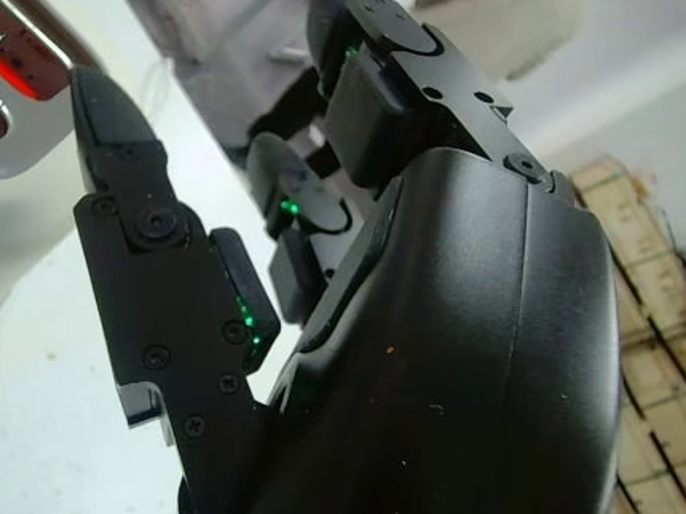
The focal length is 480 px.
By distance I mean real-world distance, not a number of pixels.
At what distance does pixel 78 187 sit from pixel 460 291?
117 millimetres

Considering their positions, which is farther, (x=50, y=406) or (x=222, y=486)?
(x=50, y=406)

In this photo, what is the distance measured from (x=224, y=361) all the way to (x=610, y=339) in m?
0.054

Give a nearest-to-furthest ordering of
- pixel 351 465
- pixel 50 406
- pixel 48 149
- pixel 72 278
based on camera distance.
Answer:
pixel 351 465 < pixel 48 149 < pixel 50 406 < pixel 72 278

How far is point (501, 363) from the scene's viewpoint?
0.063 meters

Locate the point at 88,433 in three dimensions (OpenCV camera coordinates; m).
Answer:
(-0.152, 0.106, 0.270)

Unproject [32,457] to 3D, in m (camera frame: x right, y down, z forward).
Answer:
(-0.165, 0.107, 0.236)

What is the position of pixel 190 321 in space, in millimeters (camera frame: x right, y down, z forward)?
(-24, 10, 72)

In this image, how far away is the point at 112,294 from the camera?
0.236ft

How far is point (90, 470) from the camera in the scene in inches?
10.28

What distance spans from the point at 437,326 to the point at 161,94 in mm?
525

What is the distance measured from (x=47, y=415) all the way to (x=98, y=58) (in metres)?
0.199

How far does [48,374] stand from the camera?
0.264 m

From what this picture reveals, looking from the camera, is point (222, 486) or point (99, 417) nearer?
point (222, 486)

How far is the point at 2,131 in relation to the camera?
12.7 cm

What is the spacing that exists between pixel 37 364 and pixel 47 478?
0.064m

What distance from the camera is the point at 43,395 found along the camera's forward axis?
0.257 m

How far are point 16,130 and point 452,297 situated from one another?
0.439ft

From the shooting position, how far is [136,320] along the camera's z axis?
71mm

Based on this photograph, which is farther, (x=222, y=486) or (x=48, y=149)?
(x=48, y=149)

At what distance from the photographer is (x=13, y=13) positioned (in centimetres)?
15.6

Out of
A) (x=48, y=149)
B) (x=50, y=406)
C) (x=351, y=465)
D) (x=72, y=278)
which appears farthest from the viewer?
(x=72, y=278)

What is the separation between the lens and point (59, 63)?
0.165 m
